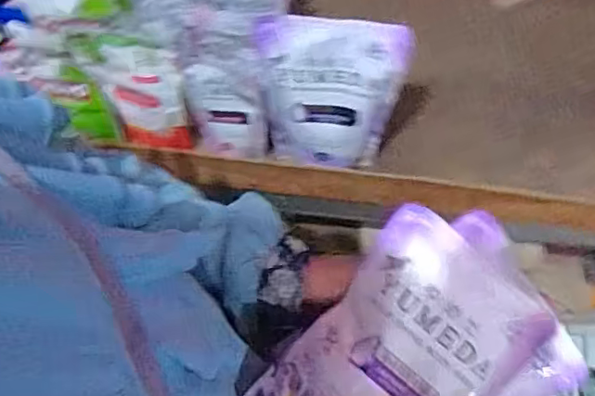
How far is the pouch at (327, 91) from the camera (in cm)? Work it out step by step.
Endpoints: (259, 46), (414, 46)
Actual span: about 15.3 cm
Span in pixels = 414 - 259 = 155 px
Focal length: about 570 px
Depth = focal length * actual span / span in pixels = 570 * 15.3 / 155 = 56.3 cm
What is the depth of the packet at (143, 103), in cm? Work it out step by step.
Endpoints: (144, 46), (144, 146)
Actual span: about 10.5 cm
Span in pixels = 146 - 46 = 100 px
Depth = focal length * actual span / span in pixels = 570 * 10.5 / 100 = 59.9 cm
